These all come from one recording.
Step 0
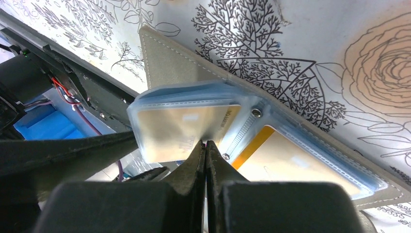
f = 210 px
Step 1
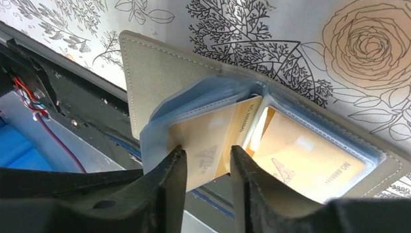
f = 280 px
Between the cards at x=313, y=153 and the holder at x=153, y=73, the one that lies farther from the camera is the holder.
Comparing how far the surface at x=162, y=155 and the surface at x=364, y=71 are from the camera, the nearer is the surface at x=364, y=71.
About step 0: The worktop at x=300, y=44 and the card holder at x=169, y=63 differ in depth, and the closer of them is the worktop.
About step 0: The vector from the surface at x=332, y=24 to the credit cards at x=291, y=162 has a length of 7.4 cm.
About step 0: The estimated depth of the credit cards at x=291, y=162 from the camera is 11.8 cm.
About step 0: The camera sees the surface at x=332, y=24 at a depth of 7.1 cm.
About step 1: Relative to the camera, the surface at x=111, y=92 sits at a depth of 26.6 cm.
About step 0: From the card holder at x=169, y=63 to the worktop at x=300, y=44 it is 8.2 cm.
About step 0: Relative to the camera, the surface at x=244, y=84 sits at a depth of 10.9 cm.
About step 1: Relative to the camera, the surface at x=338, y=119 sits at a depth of 13.4 cm.
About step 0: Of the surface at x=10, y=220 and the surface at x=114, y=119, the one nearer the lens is the surface at x=10, y=220.
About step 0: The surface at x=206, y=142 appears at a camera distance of 13.9 cm.
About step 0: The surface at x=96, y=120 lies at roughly 40.1 cm from the camera.
